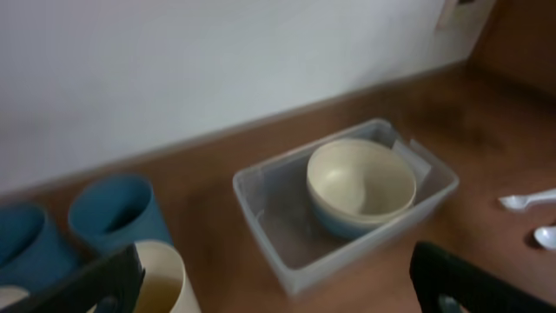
Measured left/right from the fingertips, the blue cup at x=115, y=217 sits 21.3 centimeters to the left.
Measured left/right from the fingertips, the container at x=306, y=253 sits 4.4 centimeters to the right.
Counting only the direction the gripper points, the container at x=306, y=253 is ahead of the jaw tips by 27.0 centimeters.
Counting only the direction the gripper points, the blue cup at x=115, y=217 is ahead of the jaw tips by 22.2 centimeters.
